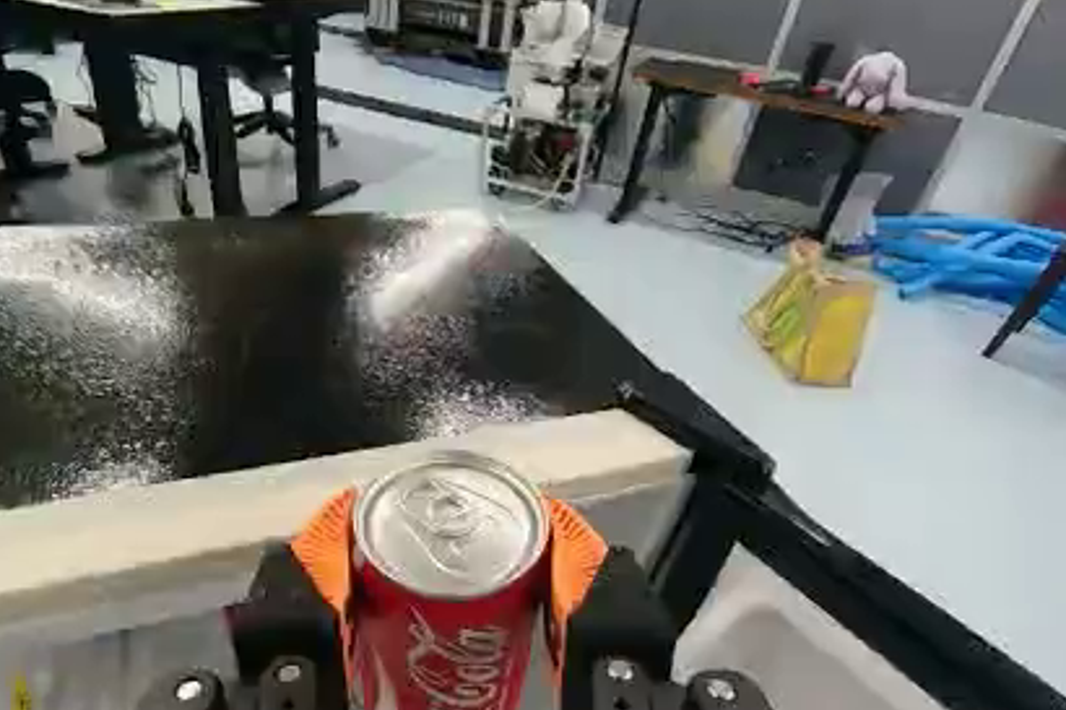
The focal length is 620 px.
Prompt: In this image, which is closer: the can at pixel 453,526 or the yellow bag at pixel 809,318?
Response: the can

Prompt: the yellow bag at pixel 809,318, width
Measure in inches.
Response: 14.3 in

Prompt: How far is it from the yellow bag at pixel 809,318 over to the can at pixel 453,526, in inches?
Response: 83.9 in

